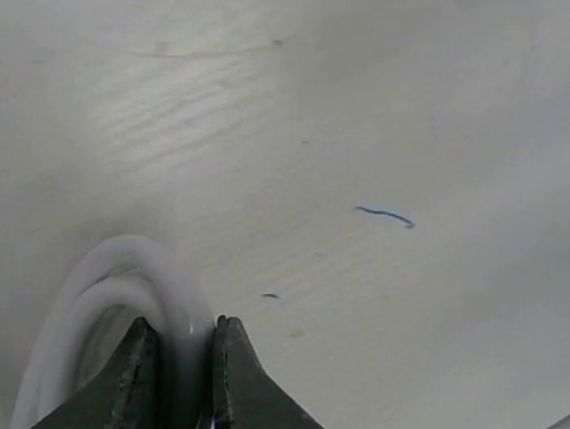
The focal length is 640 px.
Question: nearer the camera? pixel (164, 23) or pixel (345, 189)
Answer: Pixel (164, 23), it seems.

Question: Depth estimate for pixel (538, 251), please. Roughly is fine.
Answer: That's 0.24 m.

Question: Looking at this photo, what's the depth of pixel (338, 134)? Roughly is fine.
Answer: Roughly 0.19 m from the viewpoint.

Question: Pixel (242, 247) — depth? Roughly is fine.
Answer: Maybe 0.19 m.

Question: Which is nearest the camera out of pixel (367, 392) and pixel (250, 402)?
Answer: Pixel (250, 402) is in front.

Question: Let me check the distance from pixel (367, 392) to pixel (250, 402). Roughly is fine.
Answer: That's roughly 0.15 m.

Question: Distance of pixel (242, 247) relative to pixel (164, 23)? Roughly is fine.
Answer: ~0.07 m

